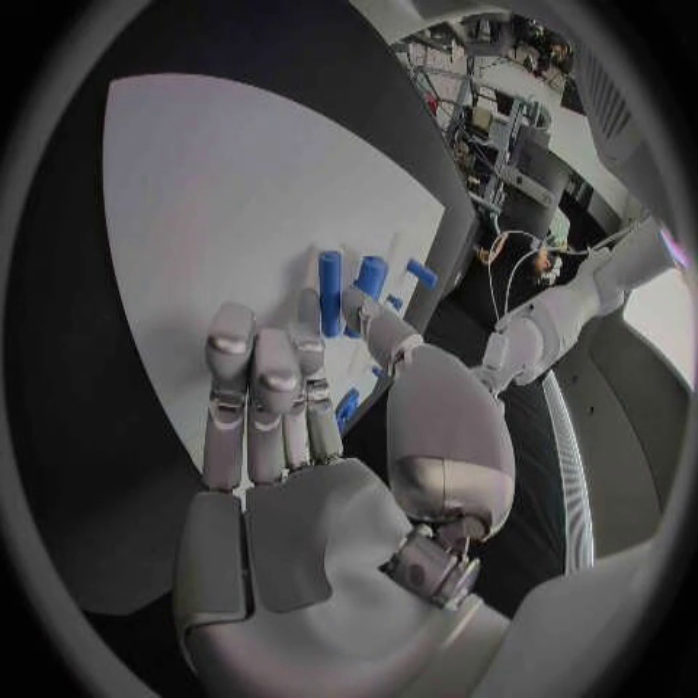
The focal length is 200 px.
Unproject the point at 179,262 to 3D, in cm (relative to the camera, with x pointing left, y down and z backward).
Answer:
(7.7, -3.2, -6.9)

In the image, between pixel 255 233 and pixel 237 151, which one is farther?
pixel 255 233

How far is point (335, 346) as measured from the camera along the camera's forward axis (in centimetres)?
22.2

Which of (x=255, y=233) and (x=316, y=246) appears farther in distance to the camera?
(x=316, y=246)

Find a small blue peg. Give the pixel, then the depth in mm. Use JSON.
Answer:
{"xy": [348, 409], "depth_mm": 346}

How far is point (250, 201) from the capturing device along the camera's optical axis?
0.082 m

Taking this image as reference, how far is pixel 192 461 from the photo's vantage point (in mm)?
132

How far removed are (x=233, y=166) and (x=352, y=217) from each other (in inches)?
3.72

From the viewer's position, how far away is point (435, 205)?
0.245 m

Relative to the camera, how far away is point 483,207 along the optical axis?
36.78 inches

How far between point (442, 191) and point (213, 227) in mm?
311

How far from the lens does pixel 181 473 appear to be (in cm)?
12.5

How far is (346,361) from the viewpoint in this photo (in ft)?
0.882

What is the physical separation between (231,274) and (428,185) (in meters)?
0.238

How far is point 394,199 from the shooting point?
0.548ft

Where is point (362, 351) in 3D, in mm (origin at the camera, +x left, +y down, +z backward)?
(-29, 5, -295)

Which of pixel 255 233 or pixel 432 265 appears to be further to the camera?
pixel 432 265

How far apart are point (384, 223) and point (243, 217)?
0.135m
